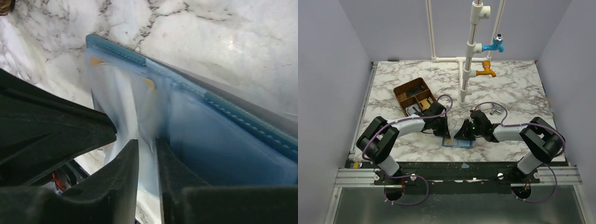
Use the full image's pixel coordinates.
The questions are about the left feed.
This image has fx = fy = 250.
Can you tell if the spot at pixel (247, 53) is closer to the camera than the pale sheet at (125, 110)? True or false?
True.
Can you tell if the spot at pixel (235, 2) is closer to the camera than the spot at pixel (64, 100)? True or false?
True.
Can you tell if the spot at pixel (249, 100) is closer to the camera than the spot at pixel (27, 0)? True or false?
True.
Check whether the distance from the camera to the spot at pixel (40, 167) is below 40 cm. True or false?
True.
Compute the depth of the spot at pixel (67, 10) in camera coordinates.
Estimated at 17.7 cm.
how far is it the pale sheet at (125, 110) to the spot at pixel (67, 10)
Just about 8.6 cm.
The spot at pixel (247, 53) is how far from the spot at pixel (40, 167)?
Around 13.9 cm.
